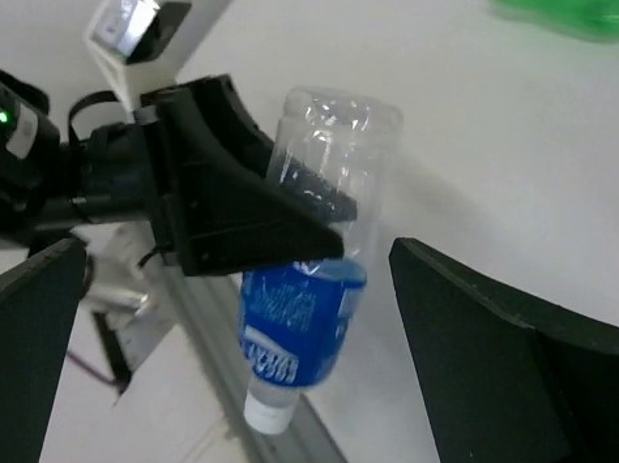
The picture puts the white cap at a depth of 312mm.
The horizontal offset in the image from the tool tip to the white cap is 19mm right.
